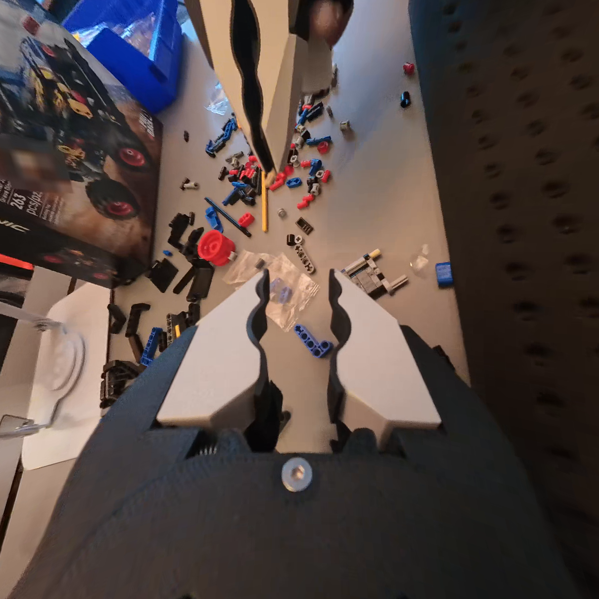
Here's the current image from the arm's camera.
What depth does the camera see pixel column 285, row 411 at, in centimetres? A rough figure will do. Say it as you would aloud. nineteen centimetres
What's the distance between pixel column 533, row 90 and pixel column 285, row 411, in centimetres? A rough figure will do. Say it as you would aloud. twenty-six centimetres
So which is further, pixel column 306, row 299 or pixel column 147, row 243? pixel column 147, row 243
Straight-line distance, pixel column 147, row 243 to pixel column 407, row 221, in centimetres? A rough figure will do. Say it as you would aloud. thirty centimetres
Please compare pixel column 407, row 221 and pixel column 19, row 579 and say which is nearer to the camera. pixel column 407, row 221
Where along the depth axis is pixel column 529, row 439, counting from the camera, in centimetres? A rough figure will do. Say it as you would aloud. eleven centimetres
